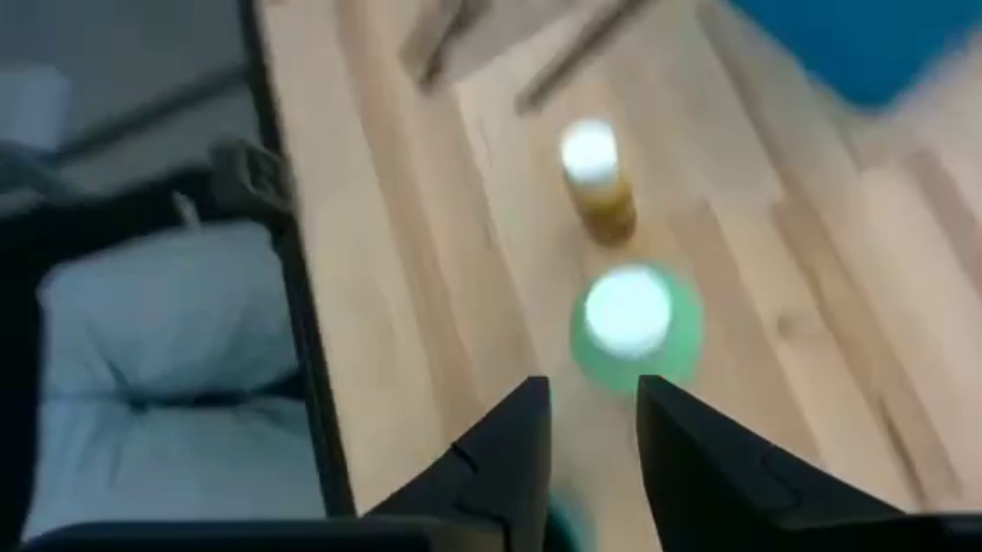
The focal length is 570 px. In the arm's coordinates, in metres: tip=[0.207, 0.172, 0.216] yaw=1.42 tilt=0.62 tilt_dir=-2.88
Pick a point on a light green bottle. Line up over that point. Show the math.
Light green bottle: pixel (634, 330)
Where the gripper would land: (679, 417)
Gap right in the picture ≈ -0.004 m
Gap up in the picture ≈ 0.025 m
Picture right, in the arm's axes = (cos(yaw), sin(yaw)) = (cos(1.42), sin(1.42)) = (0.150, 0.989)
Picture up, in the arm's axes = (-sin(yaw), cos(yaw)) = (-0.989, 0.150)
Move = gap right · picture right + gap up · picture up = -0.004 · (0.150, 0.989) + 0.025 · (-0.989, 0.150) = (-0.025, 0.000) m
Goal = tip + move = (0.207, 0.172) + (-0.025, 0.000) = (0.182, 0.172) m
Distance to move = √((-0.025)² + 0.000²) = 0.025 m
Already lined up (within 0.02 m)? 0.025 ≥ 0.02, so no
